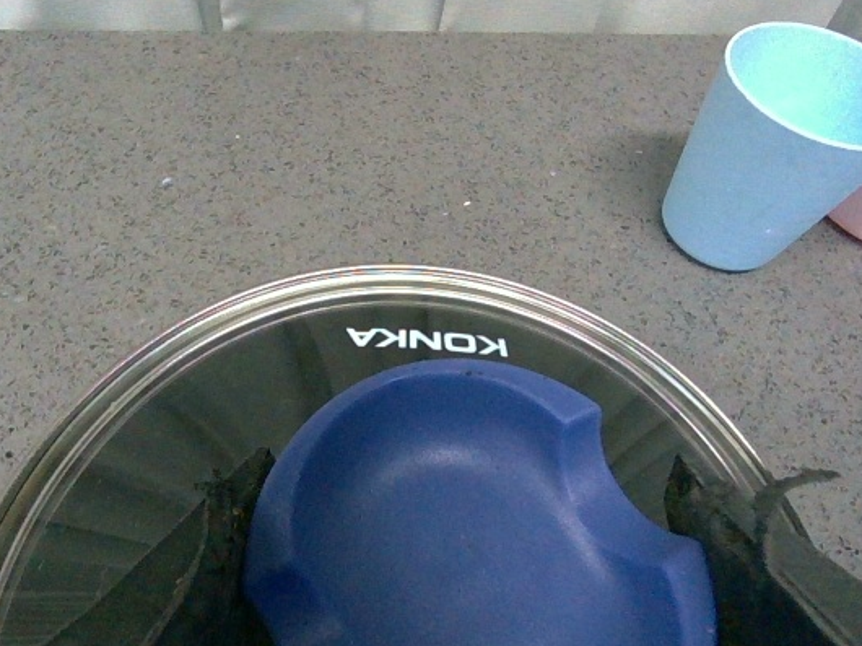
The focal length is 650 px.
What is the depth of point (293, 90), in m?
0.337
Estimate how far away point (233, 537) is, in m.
0.077
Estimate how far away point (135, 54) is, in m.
0.340
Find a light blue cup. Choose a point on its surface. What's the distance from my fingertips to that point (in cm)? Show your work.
Where the fingertips would meet: pixel (471, 475), depth ≈ 10.2 cm
Light blue cup: pixel (805, 111), depth ≈ 27.4 cm
Ahead = object depth − fingertip depth = 27.4 − 10.2 = 17.2 cm
Right of the fingertips ≈ 16.0 cm
Down from the fingertips ≈ -12.3 cm
Straight-line distance = √(ahead² + right² + down²) = √(17.2² + 16.0² + (-12.3)²) = 26.5 cm
